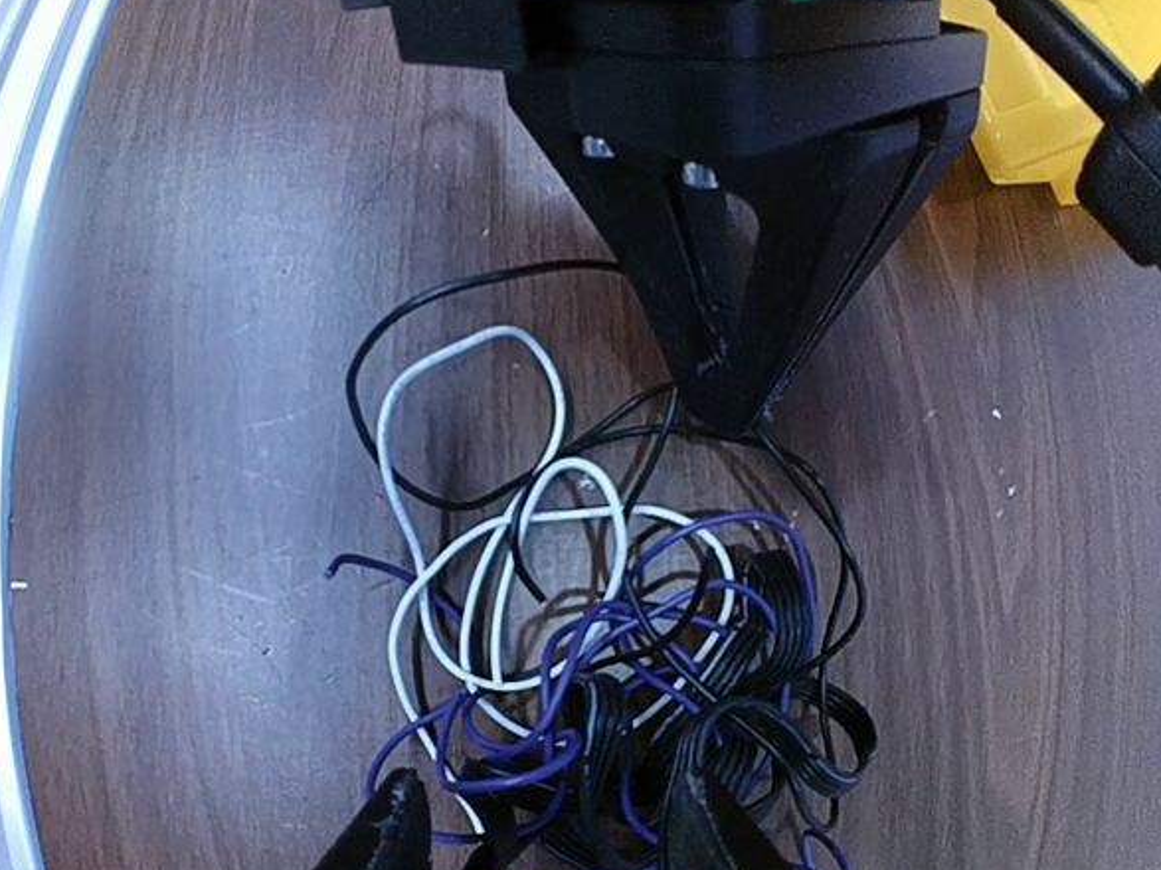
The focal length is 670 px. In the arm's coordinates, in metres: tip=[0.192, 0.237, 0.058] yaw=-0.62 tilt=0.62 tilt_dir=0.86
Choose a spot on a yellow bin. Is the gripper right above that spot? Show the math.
Yellow bin: pixel (1037, 133)
Going straight down, the gripper lands at: (539, 752)
Offset right in the picture: about 0.133 m
Offset up in the picture: about 0.139 m
Picture right, in the arm's axes = (cos(yaw), sin(yaw)) = (cos(-0.62), sin(-0.62)) = (0.814, -0.581)
Picture up, in the arm's axes = (-sin(yaw), cos(yaw)) = (0.581, 0.814)
Move = offset right * picture right + offset up * picture up = 0.133 * (0.814, -0.581) + 0.139 * (0.581, 0.814) = (0.189, 0.036) m
Goal = tip + move = (0.192, 0.237) + (0.189, 0.036) = (0.381, 0.273) m
Distance to move = sqrt(0.189^2 + 0.036^2) = 0.192 m
Lined up (within 0.02 m)? 0.192 >= 0.02, so no
